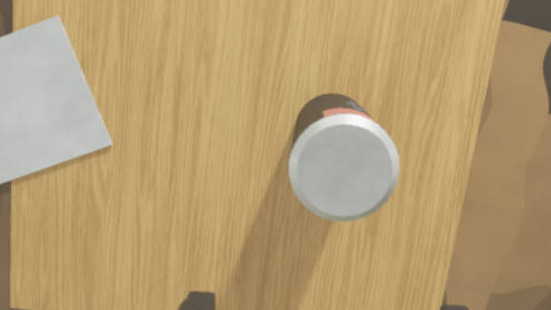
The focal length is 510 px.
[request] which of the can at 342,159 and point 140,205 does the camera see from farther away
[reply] point 140,205
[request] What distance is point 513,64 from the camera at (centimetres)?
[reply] ~35.5 cm
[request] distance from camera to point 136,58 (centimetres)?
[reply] ~36.8 cm
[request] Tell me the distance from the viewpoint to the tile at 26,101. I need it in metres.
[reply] ~0.376 m
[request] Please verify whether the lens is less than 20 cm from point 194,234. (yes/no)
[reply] no
